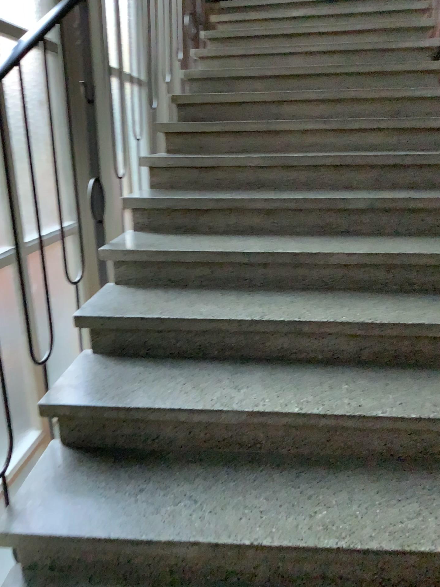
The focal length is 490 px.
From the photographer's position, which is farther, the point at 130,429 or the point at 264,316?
the point at 264,316

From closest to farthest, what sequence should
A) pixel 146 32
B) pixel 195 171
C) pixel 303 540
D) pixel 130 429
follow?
1. pixel 303 540
2. pixel 130 429
3. pixel 195 171
4. pixel 146 32

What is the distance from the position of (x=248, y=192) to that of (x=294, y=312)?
746mm

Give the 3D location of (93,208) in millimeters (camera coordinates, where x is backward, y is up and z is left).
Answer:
(-2398, 418, 620)

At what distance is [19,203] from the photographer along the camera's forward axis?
2.47 metres

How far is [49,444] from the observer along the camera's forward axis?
150cm

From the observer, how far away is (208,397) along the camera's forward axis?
1442mm

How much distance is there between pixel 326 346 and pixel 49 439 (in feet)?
3.06

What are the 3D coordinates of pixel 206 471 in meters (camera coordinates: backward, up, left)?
(-1.37, -0.50, 0.04)

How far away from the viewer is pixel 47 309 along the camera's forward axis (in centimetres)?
166

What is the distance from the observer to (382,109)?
2.70 meters

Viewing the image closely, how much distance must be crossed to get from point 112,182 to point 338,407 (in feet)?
5.05

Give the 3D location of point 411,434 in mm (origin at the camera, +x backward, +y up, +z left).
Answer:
(-1370, -393, -535)

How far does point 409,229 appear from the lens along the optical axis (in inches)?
79.5

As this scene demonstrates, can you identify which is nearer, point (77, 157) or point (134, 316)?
point (134, 316)

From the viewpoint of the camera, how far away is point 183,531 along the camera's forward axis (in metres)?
1.17

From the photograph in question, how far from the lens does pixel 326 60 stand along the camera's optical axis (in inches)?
126

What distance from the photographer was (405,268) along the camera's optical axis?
185cm

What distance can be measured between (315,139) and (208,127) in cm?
62

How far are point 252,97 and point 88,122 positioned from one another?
3.66ft

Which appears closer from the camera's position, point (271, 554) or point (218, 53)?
point (271, 554)

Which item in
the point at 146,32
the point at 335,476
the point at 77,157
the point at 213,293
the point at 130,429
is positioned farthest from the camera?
the point at 146,32

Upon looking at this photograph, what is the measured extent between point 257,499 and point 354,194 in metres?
1.36
